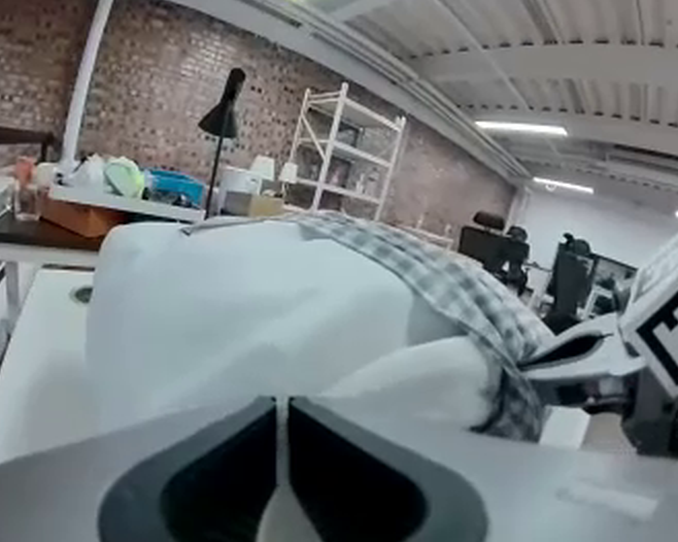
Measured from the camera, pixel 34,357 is 22 cm away.
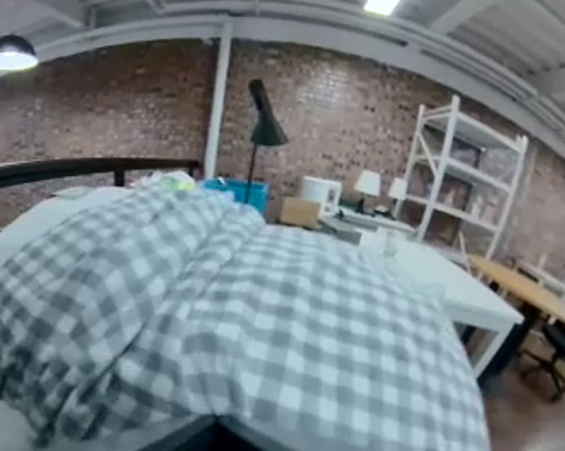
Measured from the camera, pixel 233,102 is 281 cm away.
